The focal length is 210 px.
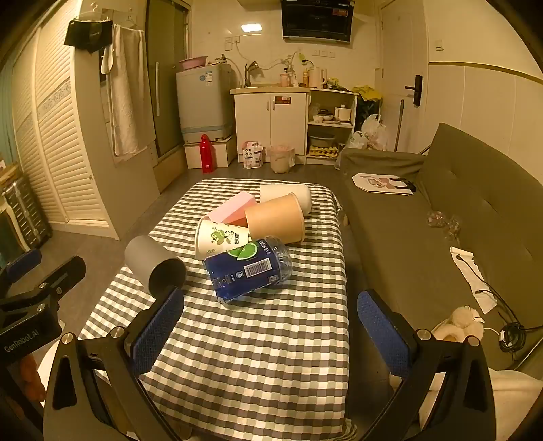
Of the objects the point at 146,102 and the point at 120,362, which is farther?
the point at 146,102

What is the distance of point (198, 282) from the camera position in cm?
30.8

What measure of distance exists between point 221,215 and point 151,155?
1485mm

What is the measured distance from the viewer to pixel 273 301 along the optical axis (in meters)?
0.28

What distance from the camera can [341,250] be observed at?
36.8cm

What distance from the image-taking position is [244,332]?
0.24 metres

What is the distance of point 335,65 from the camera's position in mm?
1693

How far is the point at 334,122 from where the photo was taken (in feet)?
6.12

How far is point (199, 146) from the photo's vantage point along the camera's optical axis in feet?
6.25

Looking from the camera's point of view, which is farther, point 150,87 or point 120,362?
point 150,87

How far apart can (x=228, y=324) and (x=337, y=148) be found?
215.8 centimetres

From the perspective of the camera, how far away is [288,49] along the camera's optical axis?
5.366ft

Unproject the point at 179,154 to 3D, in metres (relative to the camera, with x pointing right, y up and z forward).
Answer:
(-0.941, 0.751, 1.897)

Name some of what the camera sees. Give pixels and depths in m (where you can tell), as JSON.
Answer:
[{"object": "grey sofa", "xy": [458, 237]}, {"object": "grey cup", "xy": [154, 265], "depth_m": 0.244}, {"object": "blue bottle-cup", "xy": [249, 268], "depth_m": 0.258}, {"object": "table", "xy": [258, 356], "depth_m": 0.215}]

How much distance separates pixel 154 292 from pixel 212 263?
0.11 m

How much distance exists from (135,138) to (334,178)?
1.66 m

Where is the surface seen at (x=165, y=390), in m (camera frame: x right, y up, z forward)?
(-0.124, -0.190, 0.164)

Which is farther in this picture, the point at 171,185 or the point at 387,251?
the point at 171,185
